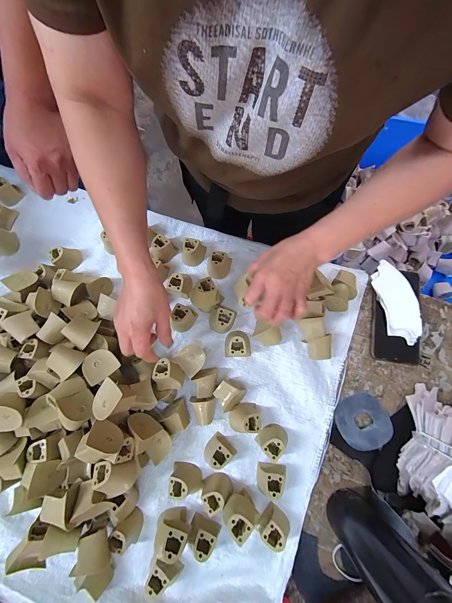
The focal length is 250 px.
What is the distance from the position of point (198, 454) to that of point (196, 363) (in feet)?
0.482

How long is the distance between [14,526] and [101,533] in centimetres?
15.0

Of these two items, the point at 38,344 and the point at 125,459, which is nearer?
the point at 125,459

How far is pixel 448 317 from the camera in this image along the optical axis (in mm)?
435

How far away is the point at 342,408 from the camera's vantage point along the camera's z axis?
0.404m

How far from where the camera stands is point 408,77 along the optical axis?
163 mm

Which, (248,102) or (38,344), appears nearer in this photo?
(248,102)

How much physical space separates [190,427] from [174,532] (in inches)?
4.99

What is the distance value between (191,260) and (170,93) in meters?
0.267

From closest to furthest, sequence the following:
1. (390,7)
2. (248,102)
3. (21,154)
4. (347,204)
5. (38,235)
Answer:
(390,7), (248,102), (347,204), (21,154), (38,235)

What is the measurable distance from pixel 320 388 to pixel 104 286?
417 millimetres

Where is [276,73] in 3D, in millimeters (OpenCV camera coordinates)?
(37, -168, 182)

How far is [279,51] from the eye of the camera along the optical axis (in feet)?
0.581

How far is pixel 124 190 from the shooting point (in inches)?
11.08

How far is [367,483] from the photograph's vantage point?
1.241 ft

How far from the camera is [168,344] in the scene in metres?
0.356

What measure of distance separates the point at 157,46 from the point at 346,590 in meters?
0.640

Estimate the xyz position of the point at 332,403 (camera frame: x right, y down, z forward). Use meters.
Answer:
(0.173, 0.165, 0.401)

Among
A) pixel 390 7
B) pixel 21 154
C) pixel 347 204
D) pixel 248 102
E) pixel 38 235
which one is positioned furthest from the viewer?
pixel 38 235

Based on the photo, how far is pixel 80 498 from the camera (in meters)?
0.323

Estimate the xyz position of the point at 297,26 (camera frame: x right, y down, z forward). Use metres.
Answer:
(0.045, -0.175, 0.157)

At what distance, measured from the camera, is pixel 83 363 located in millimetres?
351

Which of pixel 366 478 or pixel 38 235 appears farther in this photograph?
pixel 38 235
